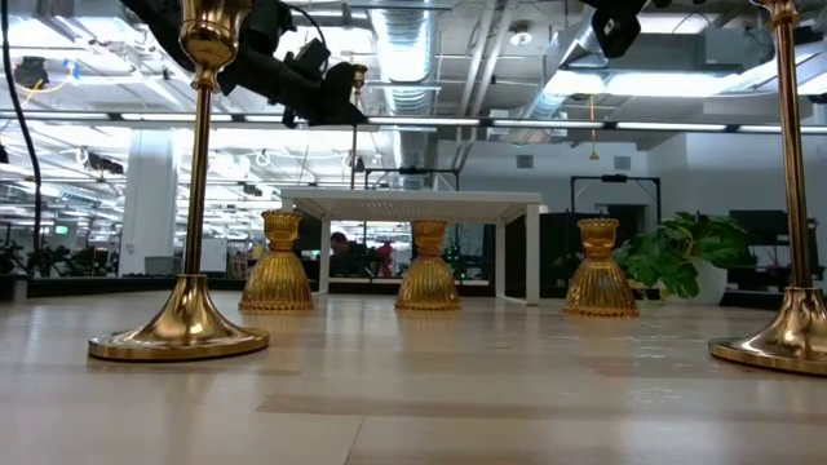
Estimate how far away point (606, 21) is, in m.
0.49
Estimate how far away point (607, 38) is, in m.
0.48
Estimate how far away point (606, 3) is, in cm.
41.1
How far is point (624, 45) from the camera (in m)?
0.46
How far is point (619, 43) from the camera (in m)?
0.45
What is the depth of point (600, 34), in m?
0.48
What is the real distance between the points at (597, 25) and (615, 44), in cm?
4.9
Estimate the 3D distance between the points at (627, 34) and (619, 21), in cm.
2.6
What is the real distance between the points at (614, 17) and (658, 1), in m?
0.04
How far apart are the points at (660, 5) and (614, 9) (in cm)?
4.6
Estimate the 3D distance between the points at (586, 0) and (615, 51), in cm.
8.1
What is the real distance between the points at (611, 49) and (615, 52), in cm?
0.6
